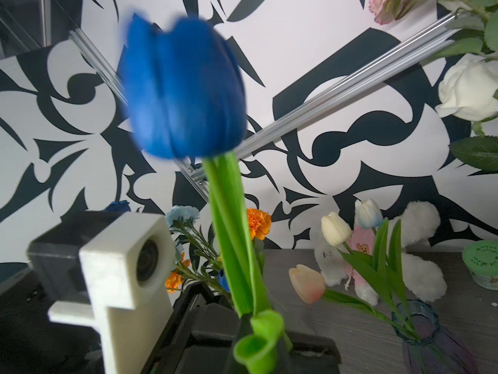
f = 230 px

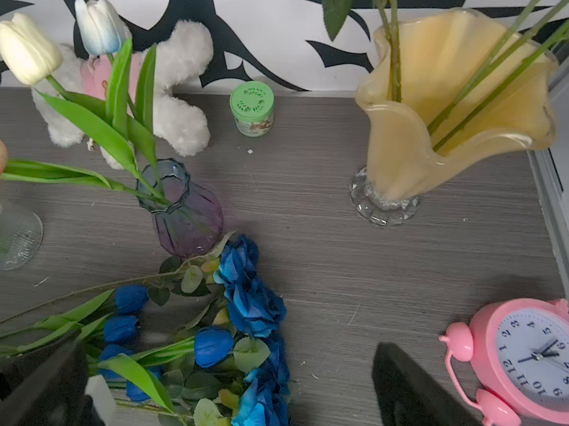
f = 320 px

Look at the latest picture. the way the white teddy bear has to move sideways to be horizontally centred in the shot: right.
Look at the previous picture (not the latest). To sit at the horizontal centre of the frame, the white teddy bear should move left.
